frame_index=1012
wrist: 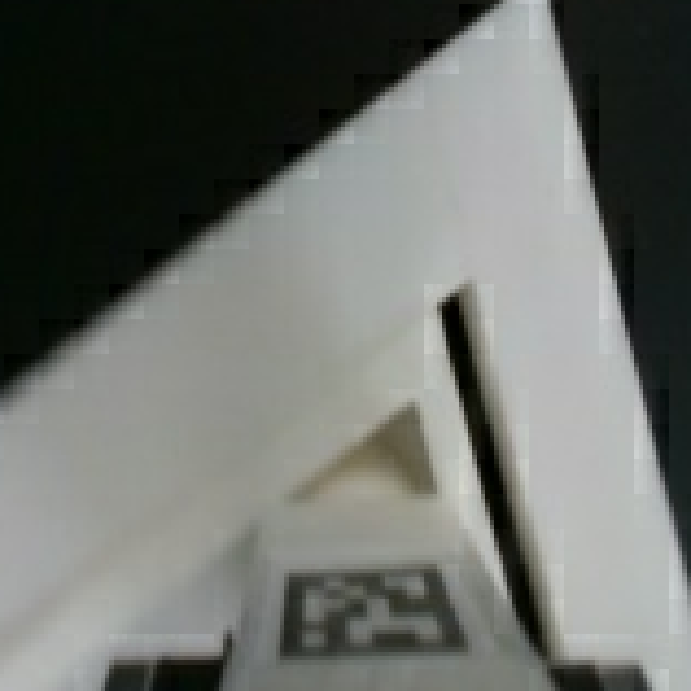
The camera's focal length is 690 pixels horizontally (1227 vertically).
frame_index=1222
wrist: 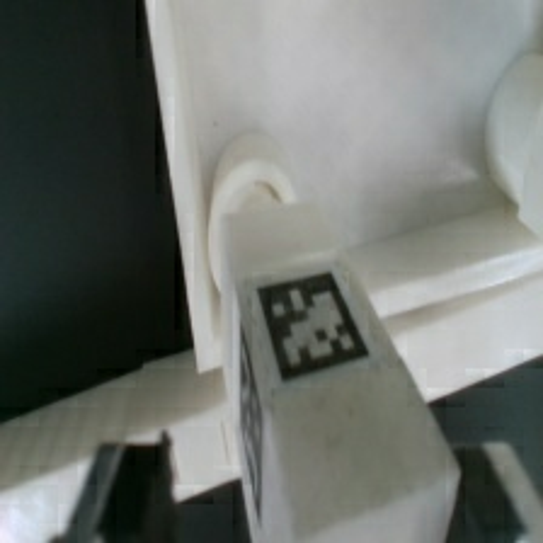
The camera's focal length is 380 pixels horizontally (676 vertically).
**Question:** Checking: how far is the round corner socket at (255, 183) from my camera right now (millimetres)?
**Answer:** 133 millimetres.

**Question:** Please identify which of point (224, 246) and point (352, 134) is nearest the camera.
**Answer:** Point (224, 246).

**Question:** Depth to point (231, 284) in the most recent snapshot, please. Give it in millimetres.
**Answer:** 98 millimetres.

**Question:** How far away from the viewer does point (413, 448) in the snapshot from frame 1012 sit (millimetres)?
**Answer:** 116 millimetres.

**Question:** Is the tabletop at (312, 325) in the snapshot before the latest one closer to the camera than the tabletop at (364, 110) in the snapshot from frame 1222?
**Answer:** Yep.

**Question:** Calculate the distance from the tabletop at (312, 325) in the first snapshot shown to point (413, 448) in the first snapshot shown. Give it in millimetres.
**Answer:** 21 millimetres.

